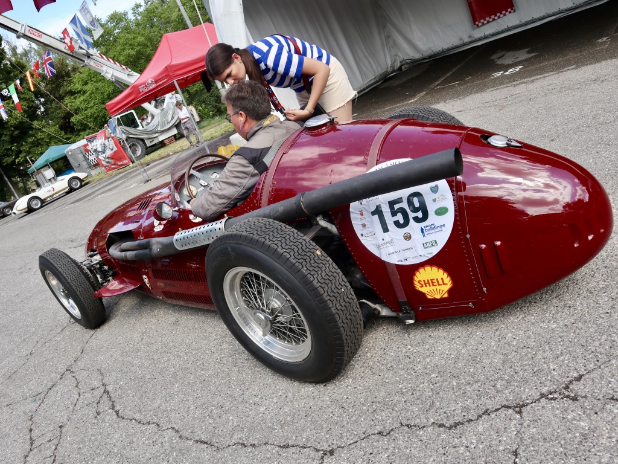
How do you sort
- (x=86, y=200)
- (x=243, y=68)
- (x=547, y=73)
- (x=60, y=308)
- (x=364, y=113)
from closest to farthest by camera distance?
(x=243, y=68) < (x=60, y=308) < (x=547, y=73) < (x=364, y=113) < (x=86, y=200)

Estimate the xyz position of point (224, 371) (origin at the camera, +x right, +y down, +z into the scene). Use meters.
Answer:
(-0.51, 0.84, 2.74)

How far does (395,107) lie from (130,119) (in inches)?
800

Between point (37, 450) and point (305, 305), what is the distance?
1918mm

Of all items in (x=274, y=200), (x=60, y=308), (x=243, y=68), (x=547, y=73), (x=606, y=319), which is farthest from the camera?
(x=547, y=73)

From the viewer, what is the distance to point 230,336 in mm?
3100

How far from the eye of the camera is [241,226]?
2258 millimetres

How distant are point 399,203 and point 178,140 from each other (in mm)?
23875

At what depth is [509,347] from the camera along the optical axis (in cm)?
205

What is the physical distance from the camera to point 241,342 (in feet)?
8.43

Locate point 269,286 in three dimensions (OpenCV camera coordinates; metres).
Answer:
(-0.21, 0.29, 2.40)

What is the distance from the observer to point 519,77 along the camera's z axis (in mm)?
7340

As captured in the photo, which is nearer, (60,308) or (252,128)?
(252,128)

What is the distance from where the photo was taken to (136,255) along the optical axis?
3.21m

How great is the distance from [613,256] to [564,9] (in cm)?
941

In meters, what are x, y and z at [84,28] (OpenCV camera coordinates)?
(-7.17, -6.49, 14.53)

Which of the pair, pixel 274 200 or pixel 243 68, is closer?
pixel 274 200

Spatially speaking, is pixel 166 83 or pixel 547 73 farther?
pixel 166 83

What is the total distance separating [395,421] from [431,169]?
3.48 ft

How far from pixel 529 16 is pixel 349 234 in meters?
10.3

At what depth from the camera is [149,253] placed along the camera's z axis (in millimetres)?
3088

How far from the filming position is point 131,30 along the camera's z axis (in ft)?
130

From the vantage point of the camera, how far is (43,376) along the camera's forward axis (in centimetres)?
348
